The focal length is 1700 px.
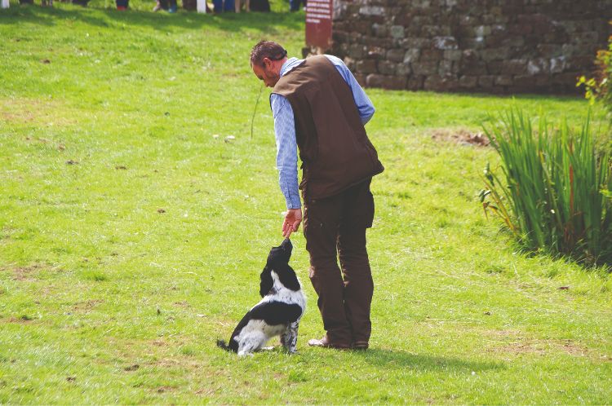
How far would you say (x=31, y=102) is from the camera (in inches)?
1042

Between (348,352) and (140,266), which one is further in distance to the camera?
(140,266)

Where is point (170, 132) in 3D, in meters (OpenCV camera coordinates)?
(-1.99, -1.03, 24.86)

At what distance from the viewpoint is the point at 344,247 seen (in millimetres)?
11375

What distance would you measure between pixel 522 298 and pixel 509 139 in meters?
3.15

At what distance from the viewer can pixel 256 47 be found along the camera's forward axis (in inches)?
433

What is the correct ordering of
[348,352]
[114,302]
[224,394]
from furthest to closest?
[114,302], [348,352], [224,394]

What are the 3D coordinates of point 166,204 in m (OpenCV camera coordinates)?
(-1.60, 0.01, 19.45)

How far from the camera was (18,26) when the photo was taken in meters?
33.3

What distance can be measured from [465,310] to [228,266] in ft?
8.20

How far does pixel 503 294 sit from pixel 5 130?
9.92 meters

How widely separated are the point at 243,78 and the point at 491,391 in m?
22.4

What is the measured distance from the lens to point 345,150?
1069 centimetres

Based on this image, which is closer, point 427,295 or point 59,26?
point 427,295

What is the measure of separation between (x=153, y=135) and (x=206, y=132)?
3.13ft

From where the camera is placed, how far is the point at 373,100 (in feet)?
99.9

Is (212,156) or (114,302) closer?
(114,302)

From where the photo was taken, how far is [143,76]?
30.4 m

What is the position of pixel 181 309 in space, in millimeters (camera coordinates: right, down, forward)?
(-974, 834, 13289)

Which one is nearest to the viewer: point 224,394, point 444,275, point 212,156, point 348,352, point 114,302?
point 224,394

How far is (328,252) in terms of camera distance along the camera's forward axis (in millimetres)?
11078

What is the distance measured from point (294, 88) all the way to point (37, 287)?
420cm

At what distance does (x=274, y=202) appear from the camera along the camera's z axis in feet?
66.1
